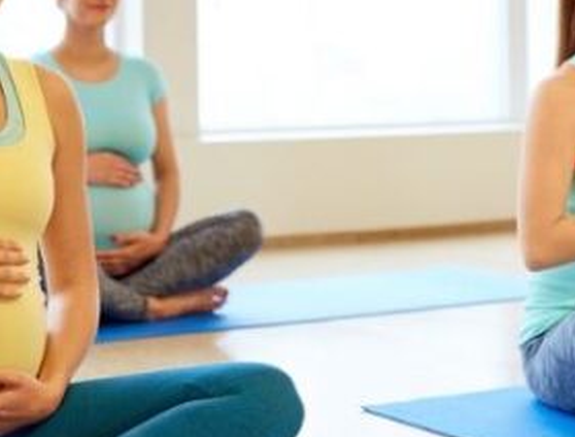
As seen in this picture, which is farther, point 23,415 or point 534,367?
point 534,367

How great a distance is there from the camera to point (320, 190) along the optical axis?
648 cm

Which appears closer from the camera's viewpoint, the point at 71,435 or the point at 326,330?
the point at 71,435

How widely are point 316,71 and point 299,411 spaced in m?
4.65

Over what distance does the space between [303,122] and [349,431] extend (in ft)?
12.9

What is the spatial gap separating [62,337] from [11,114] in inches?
11.8

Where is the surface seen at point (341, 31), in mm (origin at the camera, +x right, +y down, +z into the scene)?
(225, -784, 6771)

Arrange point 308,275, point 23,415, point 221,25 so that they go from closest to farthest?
1. point 23,415
2. point 308,275
3. point 221,25

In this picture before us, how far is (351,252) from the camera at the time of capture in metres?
6.11

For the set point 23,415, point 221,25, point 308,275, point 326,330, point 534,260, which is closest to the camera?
point 23,415

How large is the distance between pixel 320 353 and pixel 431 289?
45.2 inches

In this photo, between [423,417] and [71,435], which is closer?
[71,435]

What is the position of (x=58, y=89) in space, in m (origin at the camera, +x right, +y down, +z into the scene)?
(-0.31, -0.17, 2.18)

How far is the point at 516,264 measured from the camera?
18.1ft

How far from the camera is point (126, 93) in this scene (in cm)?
435

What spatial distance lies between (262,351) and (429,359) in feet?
1.35

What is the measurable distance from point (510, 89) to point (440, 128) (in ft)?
1.55

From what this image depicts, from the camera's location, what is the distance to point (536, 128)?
2830mm

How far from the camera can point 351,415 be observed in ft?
9.76

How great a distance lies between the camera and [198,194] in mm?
6142

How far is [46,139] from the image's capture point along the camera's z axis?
2122mm

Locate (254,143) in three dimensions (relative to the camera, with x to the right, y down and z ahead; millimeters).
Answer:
(-128, -292, 6271)

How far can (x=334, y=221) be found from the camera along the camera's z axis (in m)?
6.53
